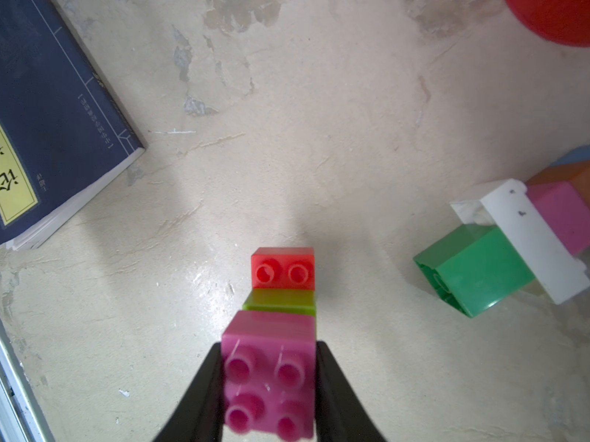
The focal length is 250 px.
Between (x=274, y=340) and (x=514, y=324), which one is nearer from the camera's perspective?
(x=274, y=340)

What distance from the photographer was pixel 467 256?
146mm

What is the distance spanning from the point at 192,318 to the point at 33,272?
14.9cm

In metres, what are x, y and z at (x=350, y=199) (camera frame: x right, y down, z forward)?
(0.038, -0.015, 0.181)

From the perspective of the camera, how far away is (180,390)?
7.50 inches

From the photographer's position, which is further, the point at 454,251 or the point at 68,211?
the point at 68,211

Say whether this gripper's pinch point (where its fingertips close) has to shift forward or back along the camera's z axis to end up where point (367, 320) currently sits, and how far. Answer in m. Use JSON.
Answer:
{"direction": "forward", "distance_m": 0.087}

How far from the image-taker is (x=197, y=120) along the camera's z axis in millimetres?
185

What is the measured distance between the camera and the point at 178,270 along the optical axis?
0.618 ft

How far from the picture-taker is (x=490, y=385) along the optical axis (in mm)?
180

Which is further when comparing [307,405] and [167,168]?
[167,168]

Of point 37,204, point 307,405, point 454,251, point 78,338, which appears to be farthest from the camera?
point 78,338

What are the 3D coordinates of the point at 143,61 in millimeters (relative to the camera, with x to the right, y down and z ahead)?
(-121, -119, 186)

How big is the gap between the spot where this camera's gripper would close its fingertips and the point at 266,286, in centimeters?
3.6

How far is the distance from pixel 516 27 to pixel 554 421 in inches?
9.34

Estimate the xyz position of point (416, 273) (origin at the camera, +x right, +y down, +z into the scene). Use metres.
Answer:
(0.081, 0.034, 0.180)

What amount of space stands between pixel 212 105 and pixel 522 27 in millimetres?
212

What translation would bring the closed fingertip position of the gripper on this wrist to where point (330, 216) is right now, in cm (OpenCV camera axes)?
(3.3, -5.3, 8.7)

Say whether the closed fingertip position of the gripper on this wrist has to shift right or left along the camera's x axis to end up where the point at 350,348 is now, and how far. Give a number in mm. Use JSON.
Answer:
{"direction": "right", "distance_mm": 48}

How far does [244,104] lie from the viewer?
183 millimetres

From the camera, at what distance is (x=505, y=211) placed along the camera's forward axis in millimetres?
144

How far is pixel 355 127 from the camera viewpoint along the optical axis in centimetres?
18.0

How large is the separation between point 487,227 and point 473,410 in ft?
0.390

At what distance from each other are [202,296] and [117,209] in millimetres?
97

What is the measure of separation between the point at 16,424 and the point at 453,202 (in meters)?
0.394

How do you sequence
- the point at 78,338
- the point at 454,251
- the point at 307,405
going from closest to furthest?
the point at 307,405, the point at 454,251, the point at 78,338

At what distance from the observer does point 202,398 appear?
67mm
